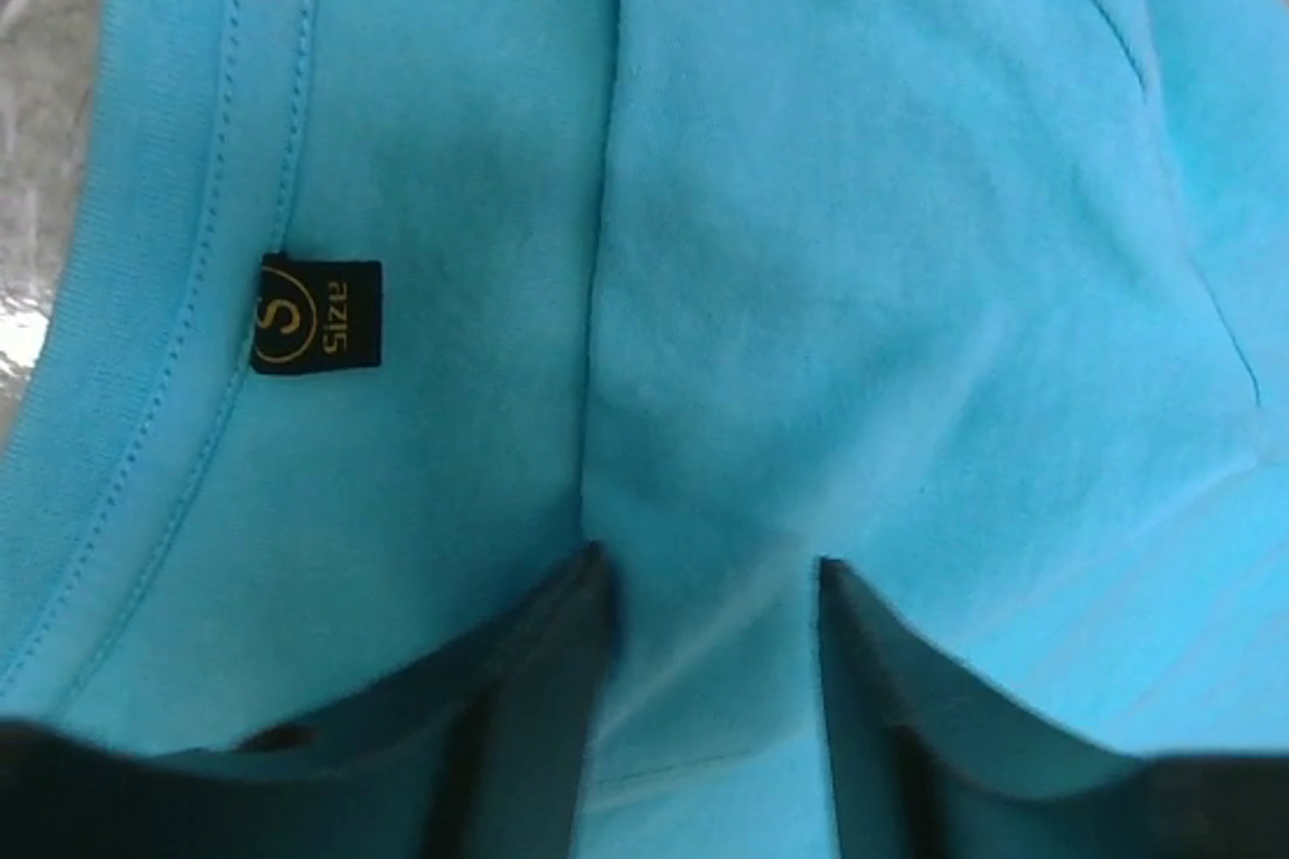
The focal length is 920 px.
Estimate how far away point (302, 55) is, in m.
0.115
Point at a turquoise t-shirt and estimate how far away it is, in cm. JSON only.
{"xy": [960, 246], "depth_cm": 17.1}
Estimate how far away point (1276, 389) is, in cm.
22.9
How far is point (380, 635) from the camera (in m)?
0.147
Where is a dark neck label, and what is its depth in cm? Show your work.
Position in the image: (319, 312)
Opposite edges: (315, 263), (315, 373)
Apparent size = 373 - 263 = 110 px
Physical size ≈ 1.5 cm
Depth = focal length · physical size / apparent size = 920 · 1.5 / 110 = 12.5 cm
